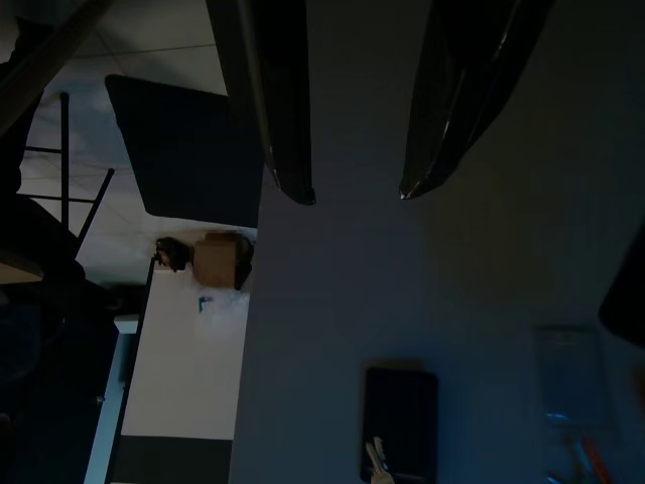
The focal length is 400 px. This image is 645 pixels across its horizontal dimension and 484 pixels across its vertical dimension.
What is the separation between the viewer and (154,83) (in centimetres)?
106.4

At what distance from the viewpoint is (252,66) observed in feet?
0.214

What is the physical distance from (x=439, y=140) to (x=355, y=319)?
0.968ft

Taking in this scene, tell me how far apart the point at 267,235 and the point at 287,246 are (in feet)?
0.081

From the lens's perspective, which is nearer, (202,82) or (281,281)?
(281,281)

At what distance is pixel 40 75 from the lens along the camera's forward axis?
54.2cm

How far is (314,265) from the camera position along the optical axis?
1.267 feet

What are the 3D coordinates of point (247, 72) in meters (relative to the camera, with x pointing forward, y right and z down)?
(0.066, -0.013, -0.029)

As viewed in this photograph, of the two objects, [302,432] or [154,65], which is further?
[154,65]

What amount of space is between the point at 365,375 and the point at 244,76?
1.017 feet

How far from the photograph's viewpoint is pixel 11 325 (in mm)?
1052

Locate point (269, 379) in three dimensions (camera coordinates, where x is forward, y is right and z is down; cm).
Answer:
(34.3, -4.8, 11.6)

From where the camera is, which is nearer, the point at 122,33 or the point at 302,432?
the point at 302,432

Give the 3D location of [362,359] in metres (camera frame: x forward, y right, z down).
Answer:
(0.347, 0.033, 0.099)

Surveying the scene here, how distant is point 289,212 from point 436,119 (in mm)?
337

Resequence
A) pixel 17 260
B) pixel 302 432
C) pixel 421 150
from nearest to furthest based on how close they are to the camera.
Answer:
pixel 421 150, pixel 302 432, pixel 17 260

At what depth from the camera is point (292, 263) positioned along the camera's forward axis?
0.389 meters

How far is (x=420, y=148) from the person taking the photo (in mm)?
93

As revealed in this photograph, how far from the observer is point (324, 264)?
0.386 meters

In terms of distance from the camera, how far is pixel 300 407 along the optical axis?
1.090 ft

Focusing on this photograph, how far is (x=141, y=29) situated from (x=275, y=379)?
93.1cm

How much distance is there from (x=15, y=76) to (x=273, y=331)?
1.614 ft

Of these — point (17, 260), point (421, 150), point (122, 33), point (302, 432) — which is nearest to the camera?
point (421, 150)
